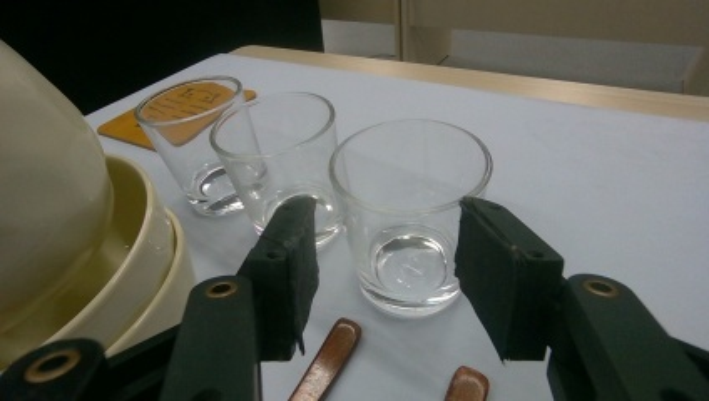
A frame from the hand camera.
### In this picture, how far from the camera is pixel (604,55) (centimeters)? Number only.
199.3

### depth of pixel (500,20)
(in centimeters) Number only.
146.7

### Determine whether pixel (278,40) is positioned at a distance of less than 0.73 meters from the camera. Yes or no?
No

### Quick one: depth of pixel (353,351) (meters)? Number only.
0.189

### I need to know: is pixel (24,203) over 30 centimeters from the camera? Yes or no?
No

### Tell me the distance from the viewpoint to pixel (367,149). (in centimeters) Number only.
19.2

